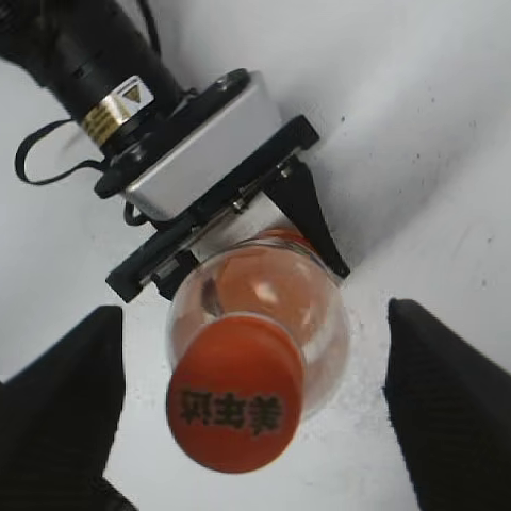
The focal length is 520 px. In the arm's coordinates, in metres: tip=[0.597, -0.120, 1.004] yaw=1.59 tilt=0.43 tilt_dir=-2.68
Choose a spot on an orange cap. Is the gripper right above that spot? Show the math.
Orange cap: at (234, 397)
Going straight down, the gripper lands at: (256, 345)
Gap right in the picture ≈ -0.001 m
Gap up in the picture ≈ -0.005 m
Picture right, in the arm's axes = (cos(yaw), sin(yaw)) = (cos(1.59), sin(1.59)) = (-0.019, 1.000)
Picture up, in the arm's axes = (-sin(yaw), cos(yaw)) = (-1.000, -0.019)
Move = gap right * picture right + gap up * picture up = -0.001 * (-0.019, 1.000) + (-0.005) * (-1.000, -0.019) = (0.005, -0.001) m
Target = tip + move = (0.597, -0.120) + (0.005, -0.001) = (0.602, -0.121) m
Length of the move = sqrt(0.005^2 + (-0.001)^2) = 0.005 m
Lined up (within 0.02 m)? 0.005 < 0.02, so yes
